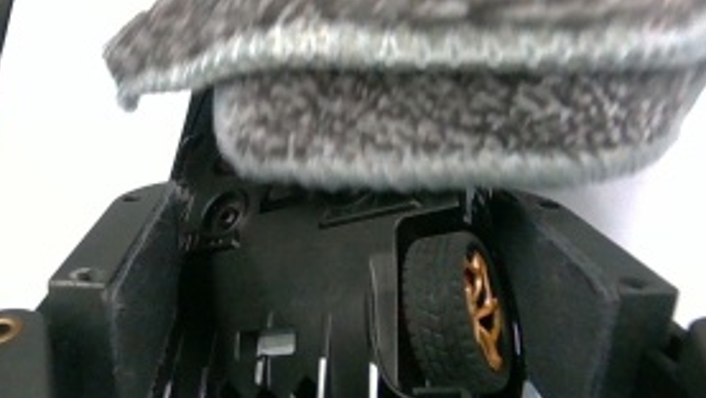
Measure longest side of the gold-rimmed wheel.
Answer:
roughly 1.9 centimeters
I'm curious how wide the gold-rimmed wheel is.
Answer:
roughly 1.3 centimeters
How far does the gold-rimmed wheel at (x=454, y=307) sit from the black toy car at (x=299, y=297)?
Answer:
roughly 2.2 centimeters
